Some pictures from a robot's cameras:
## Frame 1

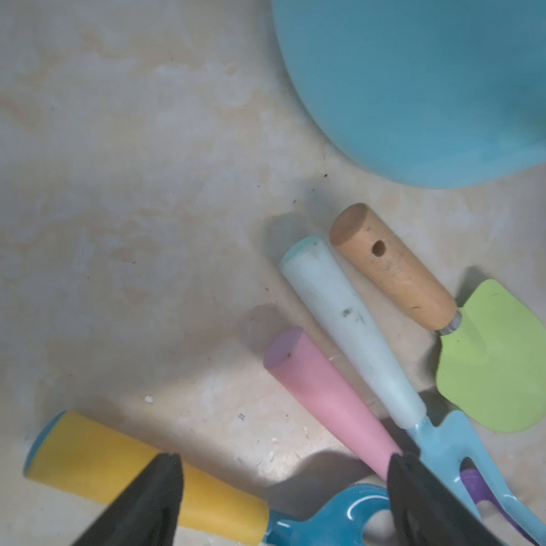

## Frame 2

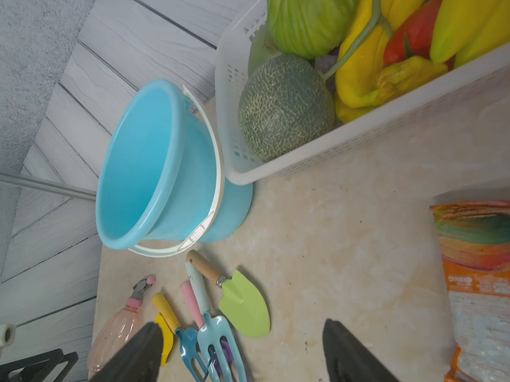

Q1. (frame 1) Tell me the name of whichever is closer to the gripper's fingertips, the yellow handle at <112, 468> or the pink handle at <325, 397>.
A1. The pink handle

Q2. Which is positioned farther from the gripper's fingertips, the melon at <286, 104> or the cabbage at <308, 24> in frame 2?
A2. The cabbage

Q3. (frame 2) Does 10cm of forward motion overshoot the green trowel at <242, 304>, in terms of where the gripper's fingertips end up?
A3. No

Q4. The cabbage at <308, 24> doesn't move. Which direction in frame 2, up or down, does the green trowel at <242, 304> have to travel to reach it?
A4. Up

